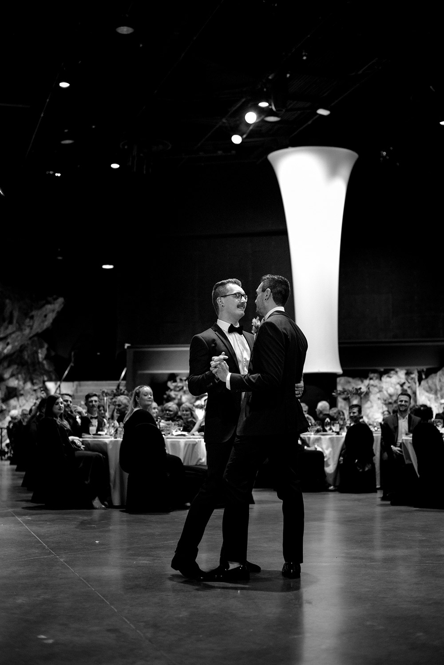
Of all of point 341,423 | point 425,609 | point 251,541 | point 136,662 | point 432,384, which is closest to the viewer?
point 136,662

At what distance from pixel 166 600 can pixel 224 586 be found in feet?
1.32

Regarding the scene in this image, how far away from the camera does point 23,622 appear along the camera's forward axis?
300 centimetres

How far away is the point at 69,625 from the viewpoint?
2.94 meters

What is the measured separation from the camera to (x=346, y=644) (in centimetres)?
266

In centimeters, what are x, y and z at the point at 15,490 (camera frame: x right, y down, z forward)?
(-249, 191, 926)

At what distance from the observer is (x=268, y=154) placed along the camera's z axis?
1272cm

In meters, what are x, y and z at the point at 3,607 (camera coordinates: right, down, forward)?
(-0.92, 1.16, 3.23)

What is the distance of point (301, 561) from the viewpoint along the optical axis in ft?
12.6

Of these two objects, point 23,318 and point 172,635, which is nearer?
point 172,635

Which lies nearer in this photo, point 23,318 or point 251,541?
point 251,541

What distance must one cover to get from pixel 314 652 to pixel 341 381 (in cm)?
1179

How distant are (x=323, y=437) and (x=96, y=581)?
20.0 ft

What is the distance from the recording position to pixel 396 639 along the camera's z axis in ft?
8.91

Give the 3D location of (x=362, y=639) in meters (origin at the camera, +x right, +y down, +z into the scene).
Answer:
(0.50, 1.09, 2.73)

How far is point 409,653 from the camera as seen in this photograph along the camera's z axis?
2.55 meters

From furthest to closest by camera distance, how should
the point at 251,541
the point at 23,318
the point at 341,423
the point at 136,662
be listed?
1. the point at 23,318
2. the point at 341,423
3. the point at 251,541
4. the point at 136,662

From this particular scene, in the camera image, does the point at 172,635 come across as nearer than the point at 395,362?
Yes

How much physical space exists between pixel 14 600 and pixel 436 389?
1140 cm

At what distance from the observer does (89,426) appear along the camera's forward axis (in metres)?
9.10

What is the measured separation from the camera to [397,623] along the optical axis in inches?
115

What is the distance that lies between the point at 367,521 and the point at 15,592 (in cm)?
346

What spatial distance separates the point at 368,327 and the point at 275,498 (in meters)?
6.60
